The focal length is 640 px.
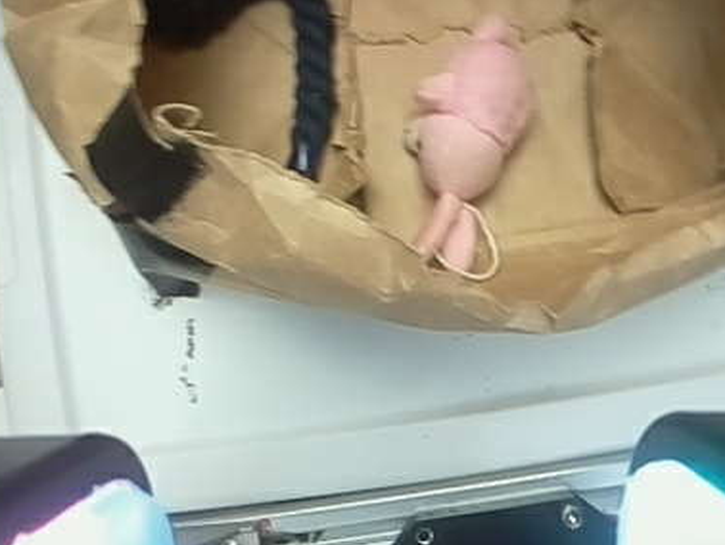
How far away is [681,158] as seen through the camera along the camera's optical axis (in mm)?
263

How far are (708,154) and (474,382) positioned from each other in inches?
5.50

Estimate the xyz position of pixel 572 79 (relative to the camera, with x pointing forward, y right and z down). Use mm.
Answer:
(268, 91, -83)

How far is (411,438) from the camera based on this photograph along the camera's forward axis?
26.7 cm

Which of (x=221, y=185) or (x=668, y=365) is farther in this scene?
(x=668, y=365)

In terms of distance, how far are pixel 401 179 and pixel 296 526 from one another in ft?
0.499

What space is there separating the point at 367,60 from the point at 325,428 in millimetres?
159

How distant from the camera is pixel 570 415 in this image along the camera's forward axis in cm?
26.4

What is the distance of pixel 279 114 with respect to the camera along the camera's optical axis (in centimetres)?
26.9

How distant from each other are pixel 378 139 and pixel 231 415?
133 mm

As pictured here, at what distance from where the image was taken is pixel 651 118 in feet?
0.866

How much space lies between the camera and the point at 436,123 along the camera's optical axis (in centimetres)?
24.3

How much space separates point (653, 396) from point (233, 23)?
24.0 centimetres

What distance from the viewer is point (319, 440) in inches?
10.59

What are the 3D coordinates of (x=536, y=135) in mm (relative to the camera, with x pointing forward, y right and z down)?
(268, 74, -59)

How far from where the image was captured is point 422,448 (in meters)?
0.267

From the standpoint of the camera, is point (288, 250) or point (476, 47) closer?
point (288, 250)

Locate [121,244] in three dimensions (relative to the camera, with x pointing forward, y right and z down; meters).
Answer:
(0.274, -0.105, -0.012)

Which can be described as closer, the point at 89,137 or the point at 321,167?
the point at 89,137

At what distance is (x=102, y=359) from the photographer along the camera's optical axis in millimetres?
275

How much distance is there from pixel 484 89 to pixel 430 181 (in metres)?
0.040
